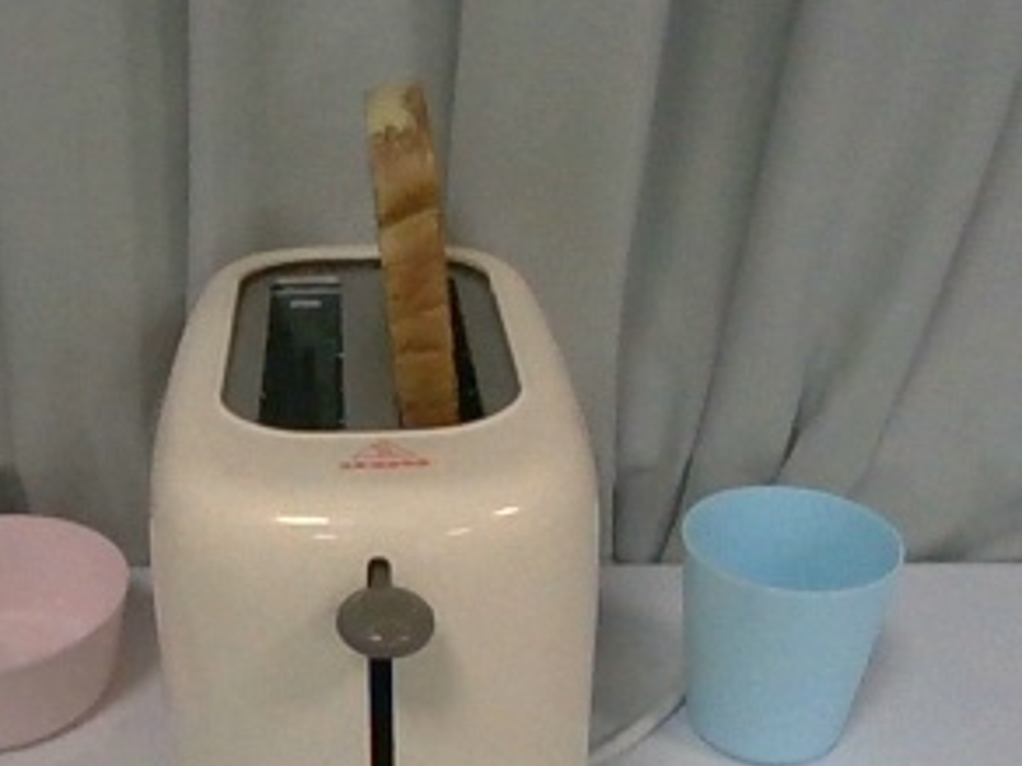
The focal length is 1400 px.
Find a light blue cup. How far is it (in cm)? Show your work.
Location: (799, 669)
Opposite edges: (792, 487), (792, 764)
Apparent size = 764 - 487 = 277 px
Real size ≈ 10.3 cm
Depth = focal length · real size / apparent size = 1400 · 10.3 / 277 = 52.1 cm
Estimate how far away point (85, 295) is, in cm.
54.0
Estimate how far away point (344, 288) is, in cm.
50.2
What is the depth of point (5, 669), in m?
0.495
